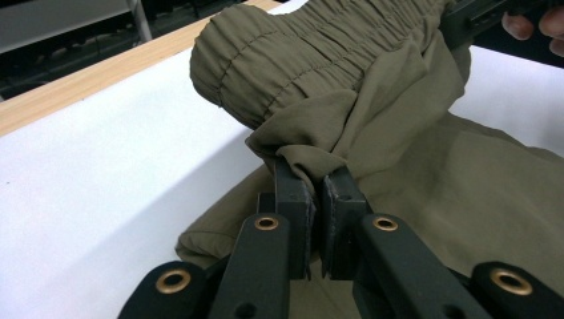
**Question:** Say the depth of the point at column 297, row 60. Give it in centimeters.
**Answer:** 12.5 centimeters.

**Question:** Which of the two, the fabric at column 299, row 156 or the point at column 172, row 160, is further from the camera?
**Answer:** The point at column 172, row 160.

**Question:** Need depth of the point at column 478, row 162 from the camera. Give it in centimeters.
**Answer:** 24.1 centimeters.

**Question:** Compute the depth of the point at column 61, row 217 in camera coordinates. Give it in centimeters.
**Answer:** 20.5 centimeters.

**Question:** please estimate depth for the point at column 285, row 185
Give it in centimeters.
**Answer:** 9.0 centimeters.

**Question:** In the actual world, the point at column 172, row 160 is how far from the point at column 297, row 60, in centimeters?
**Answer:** 16.1 centimeters.

